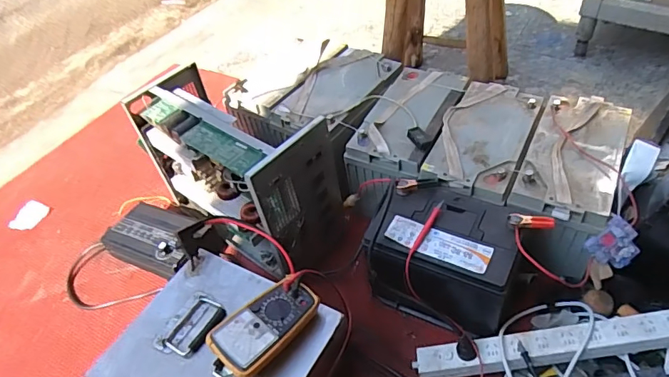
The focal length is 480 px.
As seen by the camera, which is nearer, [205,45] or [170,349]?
[170,349]

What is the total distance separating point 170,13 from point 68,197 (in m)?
1.198

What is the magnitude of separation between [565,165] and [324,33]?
1.127 metres

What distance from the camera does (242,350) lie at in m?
0.688

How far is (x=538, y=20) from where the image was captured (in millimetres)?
1622

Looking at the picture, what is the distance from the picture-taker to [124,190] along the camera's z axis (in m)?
1.290

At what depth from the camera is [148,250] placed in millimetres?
1072

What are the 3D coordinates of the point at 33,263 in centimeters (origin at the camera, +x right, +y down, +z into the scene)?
(-68.1, 17.1, 113.2)

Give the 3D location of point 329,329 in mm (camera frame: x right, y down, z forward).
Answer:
(-8, 220, 750)

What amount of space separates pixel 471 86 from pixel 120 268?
2.900 feet

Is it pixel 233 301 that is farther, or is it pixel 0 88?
pixel 0 88

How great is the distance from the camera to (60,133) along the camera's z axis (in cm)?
162.7

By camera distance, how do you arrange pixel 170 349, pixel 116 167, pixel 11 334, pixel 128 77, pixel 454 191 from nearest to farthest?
pixel 170 349 < pixel 454 191 < pixel 11 334 < pixel 116 167 < pixel 128 77

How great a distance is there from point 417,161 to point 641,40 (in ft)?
3.580

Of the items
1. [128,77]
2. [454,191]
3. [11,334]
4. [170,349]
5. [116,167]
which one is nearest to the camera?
[170,349]

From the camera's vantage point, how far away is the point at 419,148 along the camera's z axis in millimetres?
936

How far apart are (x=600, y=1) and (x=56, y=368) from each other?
5.320 feet

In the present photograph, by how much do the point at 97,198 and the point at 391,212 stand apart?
31.93 inches

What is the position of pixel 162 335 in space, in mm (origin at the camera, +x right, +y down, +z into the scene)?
(-270, 232, 776)

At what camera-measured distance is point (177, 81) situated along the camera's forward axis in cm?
106.7

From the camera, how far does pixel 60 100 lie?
1.761 m

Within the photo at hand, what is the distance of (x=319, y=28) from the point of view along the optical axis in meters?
1.777

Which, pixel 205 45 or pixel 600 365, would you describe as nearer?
pixel 600 365
